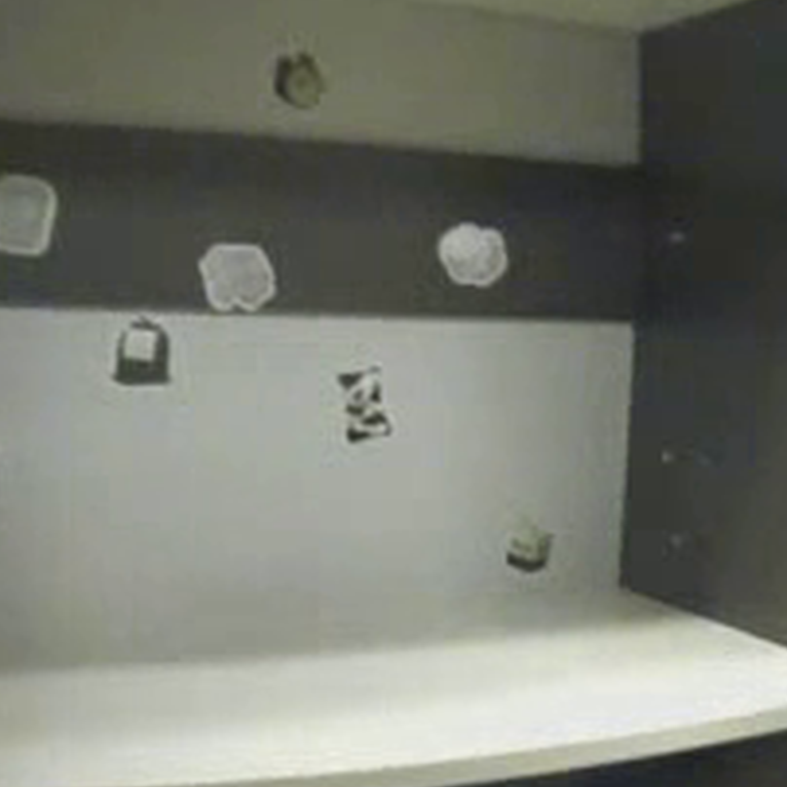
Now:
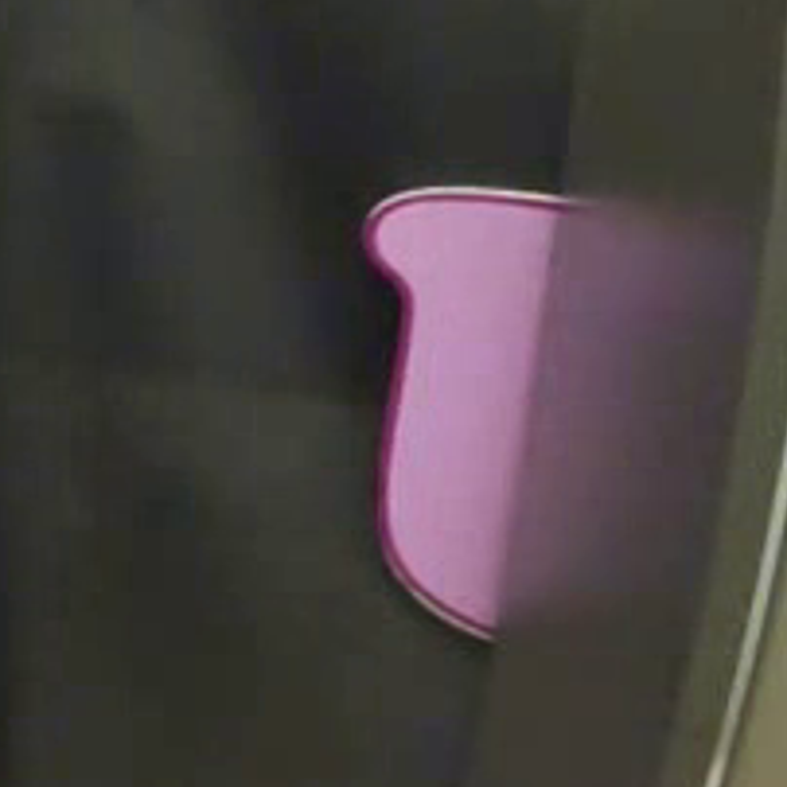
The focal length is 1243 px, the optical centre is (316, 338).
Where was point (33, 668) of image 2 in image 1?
out of view
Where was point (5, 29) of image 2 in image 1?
out of view
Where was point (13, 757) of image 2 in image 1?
out of view
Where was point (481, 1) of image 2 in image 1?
out of view
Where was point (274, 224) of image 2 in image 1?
out of view
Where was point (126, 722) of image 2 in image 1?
out of view
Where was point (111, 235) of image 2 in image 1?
out of view
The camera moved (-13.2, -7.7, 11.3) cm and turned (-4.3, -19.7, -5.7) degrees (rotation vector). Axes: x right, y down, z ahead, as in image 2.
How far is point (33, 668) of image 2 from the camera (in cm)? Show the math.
In image 1: out of view, so can't triangulate
Estimated depth: about 70.3 cm
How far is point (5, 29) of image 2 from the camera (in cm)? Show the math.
In image 1: out of view, so can't triangulate
Estimated depth: about 63.5 cm
